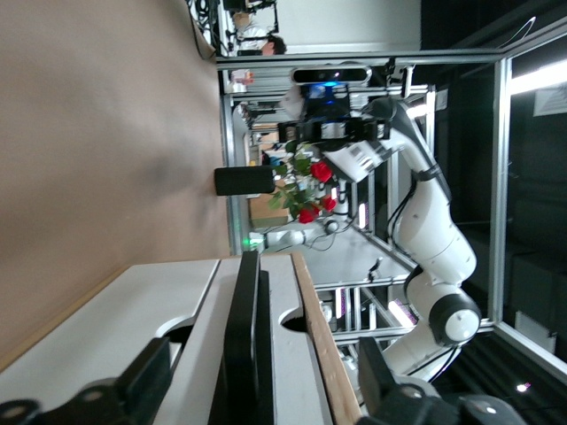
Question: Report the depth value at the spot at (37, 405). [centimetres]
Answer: 10.1 cm

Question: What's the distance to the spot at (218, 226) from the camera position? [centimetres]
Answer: 121.3 cm

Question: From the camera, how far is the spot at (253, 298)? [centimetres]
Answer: 19.7 cm

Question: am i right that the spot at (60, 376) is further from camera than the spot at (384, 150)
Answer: nope

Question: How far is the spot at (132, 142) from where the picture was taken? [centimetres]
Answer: 46.4 cm

